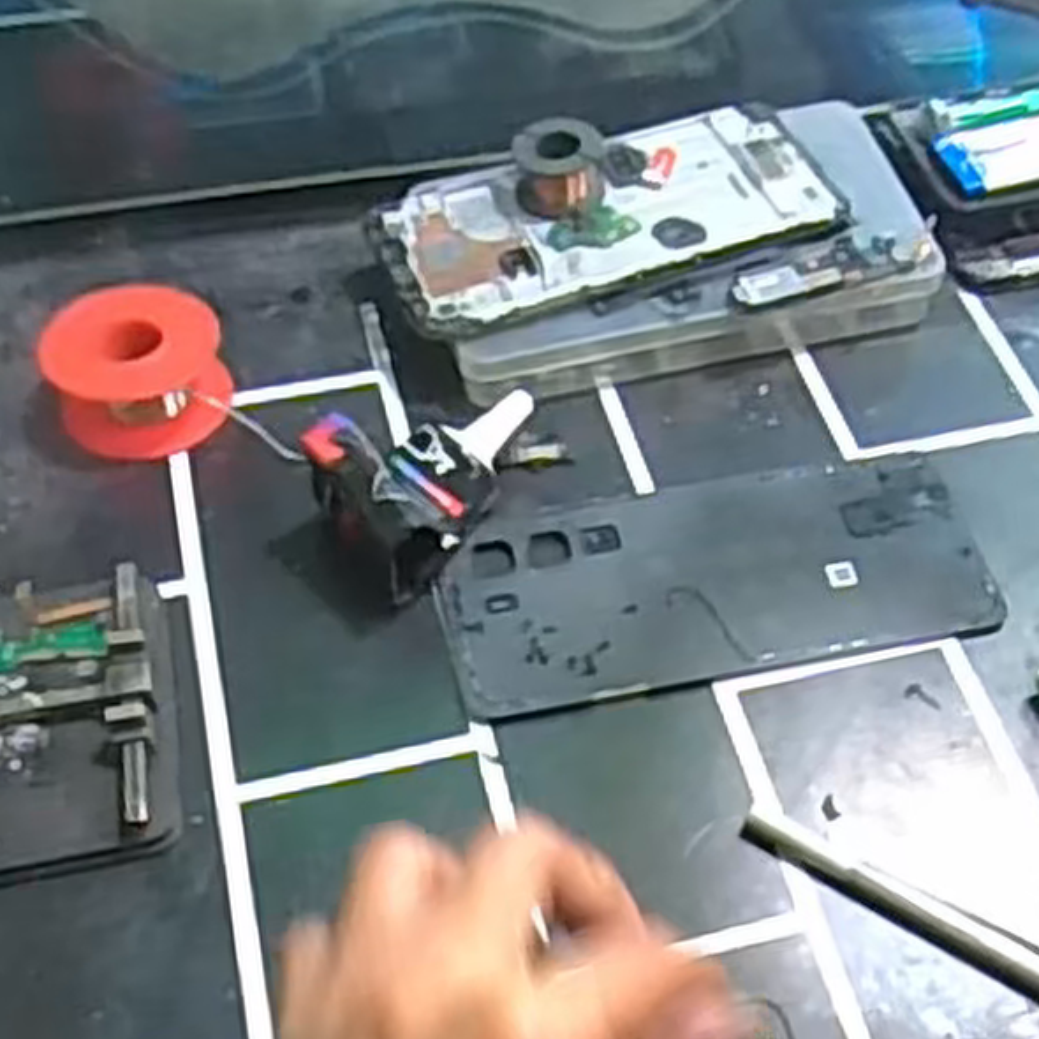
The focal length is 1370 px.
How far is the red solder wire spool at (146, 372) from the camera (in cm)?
43.9
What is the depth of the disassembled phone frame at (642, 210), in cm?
47.2
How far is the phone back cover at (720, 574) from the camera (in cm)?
41.6
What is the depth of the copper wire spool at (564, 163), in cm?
46.8
